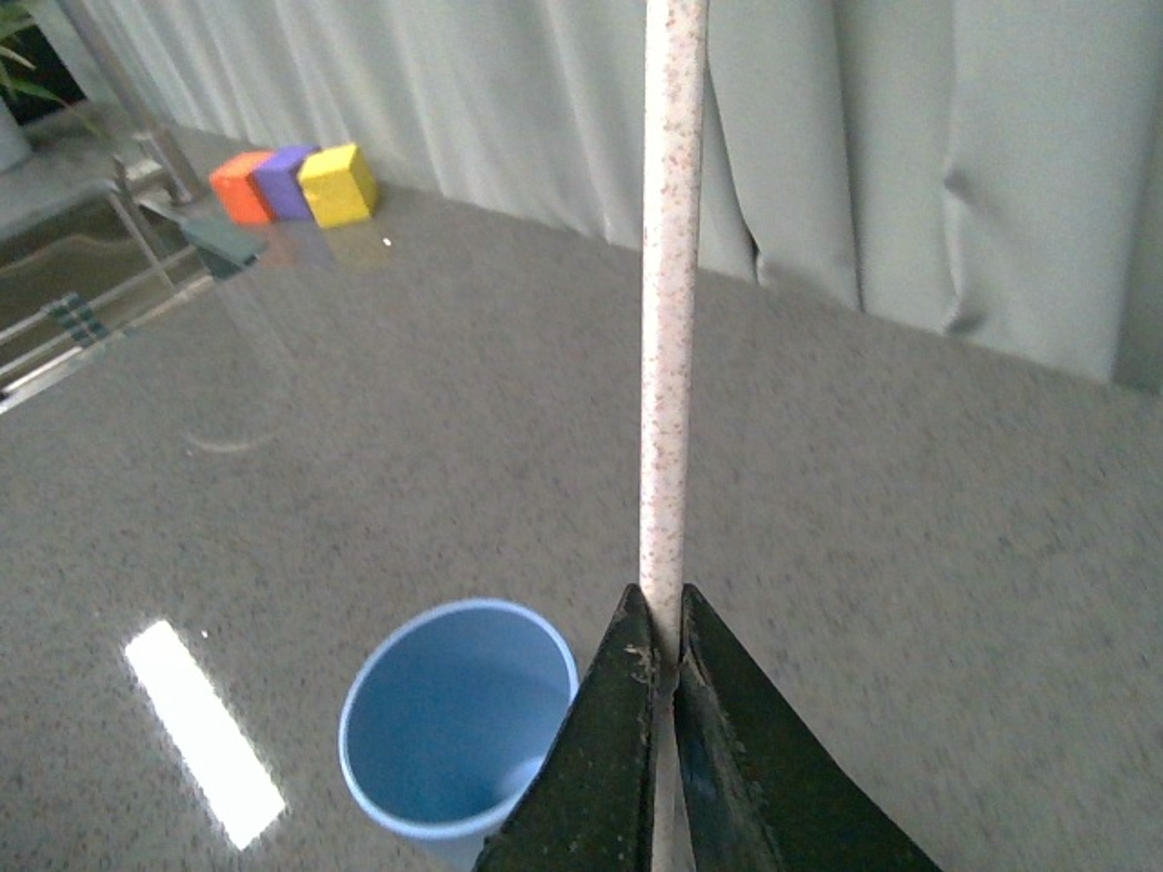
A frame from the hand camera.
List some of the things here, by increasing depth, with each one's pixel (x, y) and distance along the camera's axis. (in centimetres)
1. blue cup: [446, 725]; 26.4 cm
2. white curtain: [989, 173]; 37.9 cm
3. yellow cube: [337, 184]; 78.8 cm
4. purple cube: [277, 178]; 83.1 cm
5. orange cube: [235, 184]; 84.9 cm

